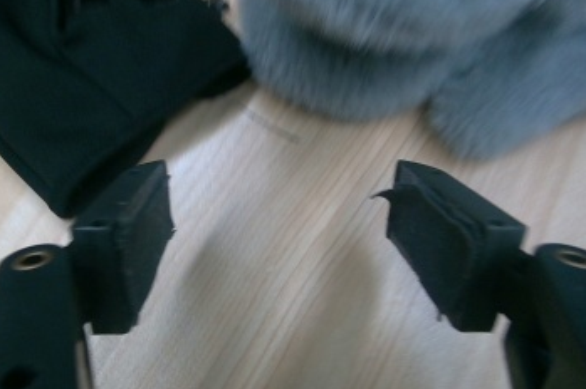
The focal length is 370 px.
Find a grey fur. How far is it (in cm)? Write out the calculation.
Position in the image: (538, 79)
Endpoints: (504, 34), (549, 129)
Size in pixels = sqrt((549 - 504)^2 + (129 - 34)^2) = 105 px
Physical size: about 3.5 cm
Depth = focal length * physical size / size in pixels = 370 * 3.5 / 105 = 12.3 cm
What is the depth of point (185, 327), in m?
0.11
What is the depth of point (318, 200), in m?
0.12
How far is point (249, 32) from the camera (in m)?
0.13
